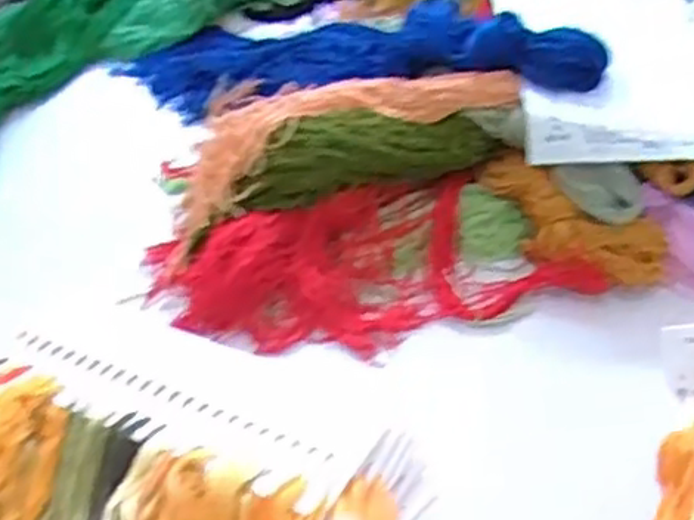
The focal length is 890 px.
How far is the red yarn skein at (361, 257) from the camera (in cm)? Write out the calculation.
Opposite edges: (145, 259), (610, 285)
Real size ≈ 36.4 cm
Size in pixels = sqrt((610 - 145)^2 + (285 - 259)^2) = 466 px
Distance = focal length * real size / size in pixels = 890 * 36.4 / 466 = 69.5 cm
